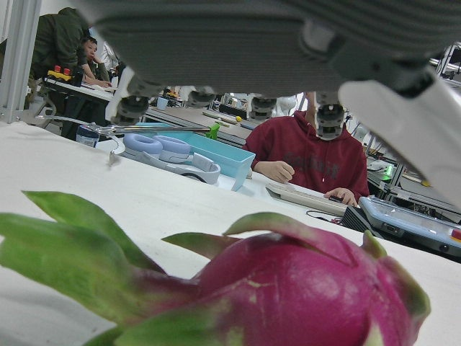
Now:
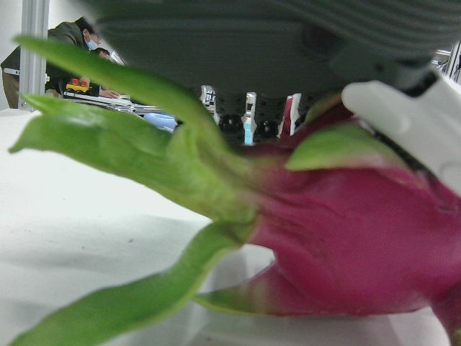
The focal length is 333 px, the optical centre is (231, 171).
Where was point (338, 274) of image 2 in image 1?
out of view
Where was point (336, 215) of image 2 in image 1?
out of view
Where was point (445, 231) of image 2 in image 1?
out of view
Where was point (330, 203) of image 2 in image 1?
out of view
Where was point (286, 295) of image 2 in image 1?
out of view
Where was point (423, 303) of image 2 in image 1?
out of view
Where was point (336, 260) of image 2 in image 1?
out of view
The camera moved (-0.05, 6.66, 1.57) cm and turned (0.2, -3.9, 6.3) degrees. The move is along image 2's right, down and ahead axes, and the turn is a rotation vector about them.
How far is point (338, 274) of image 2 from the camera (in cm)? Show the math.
In image 1: out of view, so can't triangulate
Depth by eye ~ 11.1 cm
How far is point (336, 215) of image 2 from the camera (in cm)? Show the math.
In image 1: out of view, so can't triangulate
Depth by eye ~ 10.4 cm
